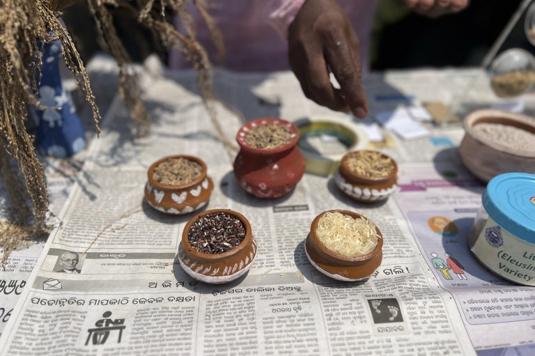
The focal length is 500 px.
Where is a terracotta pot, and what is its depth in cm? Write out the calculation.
Pixel: (269, 163)
Edge pixels: (267, 118), (269, 198)
Apparent size = √((269 − 267)² + (198 − 118)²) = 80 px
True size ≈ 8.5 cm
Distance from the camera = focal length × true size ÷ apparent size = 500 × 8.5 ÷ 80 = 53.1 cm
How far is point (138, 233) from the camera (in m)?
0.510
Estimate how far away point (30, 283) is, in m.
0.446
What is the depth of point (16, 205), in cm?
51.0
